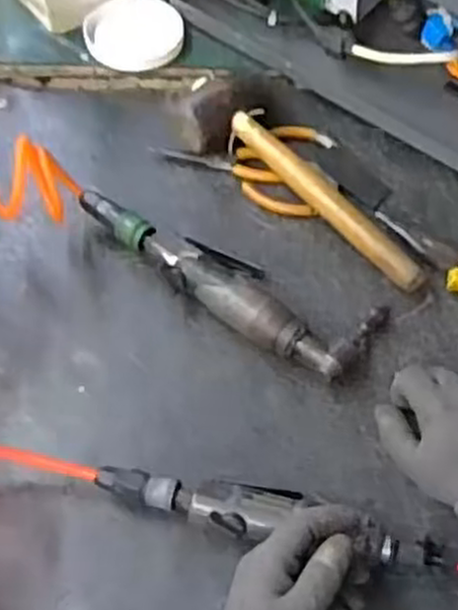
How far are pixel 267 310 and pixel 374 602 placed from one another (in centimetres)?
25.7

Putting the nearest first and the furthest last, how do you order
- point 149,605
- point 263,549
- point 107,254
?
point 263,549, point 149,605, point 107,254

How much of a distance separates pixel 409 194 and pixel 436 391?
25.8 centimetres

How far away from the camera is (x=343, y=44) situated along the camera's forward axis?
79.6cm

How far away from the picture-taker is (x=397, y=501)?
0.586 metres

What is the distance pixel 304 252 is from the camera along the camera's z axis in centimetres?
72.6

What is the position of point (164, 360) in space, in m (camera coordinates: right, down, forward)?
(-0.055, 0.050, 0.675)

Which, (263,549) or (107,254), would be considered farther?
(107,254)

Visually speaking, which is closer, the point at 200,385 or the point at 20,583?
the point at 20,583

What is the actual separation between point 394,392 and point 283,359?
99mm

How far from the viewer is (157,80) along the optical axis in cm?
86.0

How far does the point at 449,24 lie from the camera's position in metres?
0.725

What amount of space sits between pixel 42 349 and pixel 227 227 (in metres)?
0.204

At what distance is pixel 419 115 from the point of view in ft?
2.665

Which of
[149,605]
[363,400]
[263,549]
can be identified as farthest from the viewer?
[363,400]

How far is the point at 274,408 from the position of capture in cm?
64.8

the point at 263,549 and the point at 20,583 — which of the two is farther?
the point at 20,583

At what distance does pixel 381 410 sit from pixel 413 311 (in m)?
0.116

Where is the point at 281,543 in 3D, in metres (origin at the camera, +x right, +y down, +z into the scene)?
(0.035, 0.161, 0.498)

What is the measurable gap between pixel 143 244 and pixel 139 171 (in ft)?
0.389

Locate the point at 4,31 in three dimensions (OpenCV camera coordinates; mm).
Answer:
(-227, -275, 894)

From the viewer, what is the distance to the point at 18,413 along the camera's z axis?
0.649 metres

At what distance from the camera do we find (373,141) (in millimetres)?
802
